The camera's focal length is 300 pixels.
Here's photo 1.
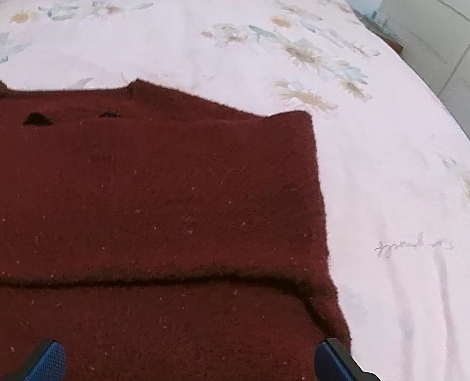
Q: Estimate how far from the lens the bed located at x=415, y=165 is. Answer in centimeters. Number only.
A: 35.2
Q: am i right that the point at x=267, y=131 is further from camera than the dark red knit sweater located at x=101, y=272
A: yes
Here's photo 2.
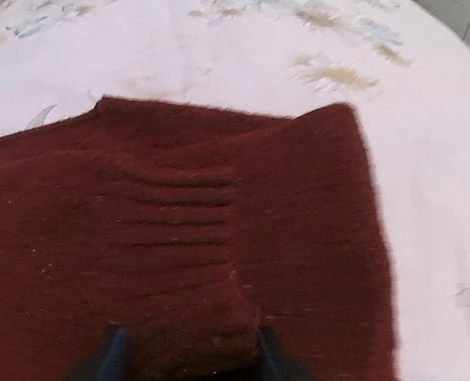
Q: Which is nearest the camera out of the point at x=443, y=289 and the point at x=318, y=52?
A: point at x=443, y=289
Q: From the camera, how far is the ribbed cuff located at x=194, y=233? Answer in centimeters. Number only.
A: 14.5
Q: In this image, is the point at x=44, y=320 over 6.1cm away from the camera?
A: yes
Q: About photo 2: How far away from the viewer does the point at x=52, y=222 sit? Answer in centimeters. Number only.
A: 14.5
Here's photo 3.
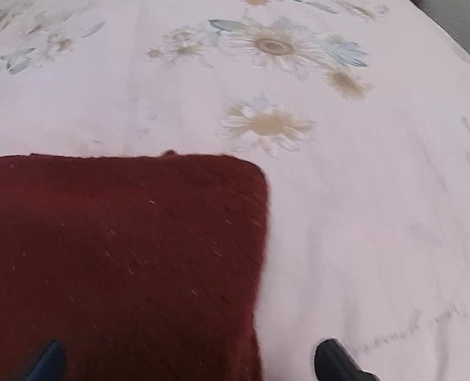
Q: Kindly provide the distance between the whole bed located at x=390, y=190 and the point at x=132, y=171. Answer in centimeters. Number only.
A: 21.2
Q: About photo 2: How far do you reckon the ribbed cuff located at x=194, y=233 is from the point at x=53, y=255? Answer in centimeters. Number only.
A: 7.8
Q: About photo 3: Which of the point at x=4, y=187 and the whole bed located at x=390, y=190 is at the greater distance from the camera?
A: whole bed located at x=390, y=190
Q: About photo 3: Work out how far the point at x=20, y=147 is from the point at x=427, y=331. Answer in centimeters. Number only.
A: 45.0
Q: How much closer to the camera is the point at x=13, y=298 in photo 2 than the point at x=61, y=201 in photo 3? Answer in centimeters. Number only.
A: 4.9
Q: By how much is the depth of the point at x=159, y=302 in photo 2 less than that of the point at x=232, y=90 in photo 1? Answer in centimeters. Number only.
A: 20.9
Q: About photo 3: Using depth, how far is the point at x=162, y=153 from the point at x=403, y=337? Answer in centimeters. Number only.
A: 25.3
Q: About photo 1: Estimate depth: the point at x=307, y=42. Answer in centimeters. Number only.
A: 53.2
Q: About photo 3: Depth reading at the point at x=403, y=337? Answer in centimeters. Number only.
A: 17.9
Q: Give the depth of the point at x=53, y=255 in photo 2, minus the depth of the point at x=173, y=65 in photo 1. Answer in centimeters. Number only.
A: -21.2
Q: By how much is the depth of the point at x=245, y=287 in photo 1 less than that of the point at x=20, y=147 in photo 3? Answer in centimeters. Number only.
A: 10.3
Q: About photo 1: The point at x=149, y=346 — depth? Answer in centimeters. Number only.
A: 14.8
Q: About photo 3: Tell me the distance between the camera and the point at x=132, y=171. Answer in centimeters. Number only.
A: 18.2
